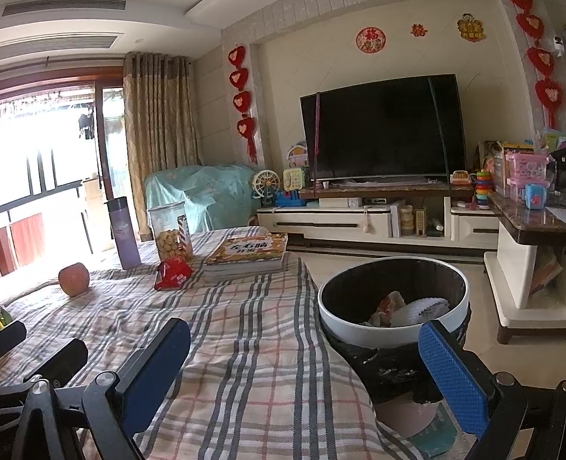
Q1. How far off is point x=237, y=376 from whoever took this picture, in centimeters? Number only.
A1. 24.9

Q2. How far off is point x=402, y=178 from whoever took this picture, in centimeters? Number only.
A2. 174.7

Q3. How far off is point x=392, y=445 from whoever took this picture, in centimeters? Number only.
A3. 15.6

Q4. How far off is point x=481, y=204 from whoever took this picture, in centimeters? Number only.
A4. 130.9

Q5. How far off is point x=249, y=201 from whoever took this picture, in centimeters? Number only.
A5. 230.2

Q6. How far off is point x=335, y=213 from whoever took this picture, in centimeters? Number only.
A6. 189.7

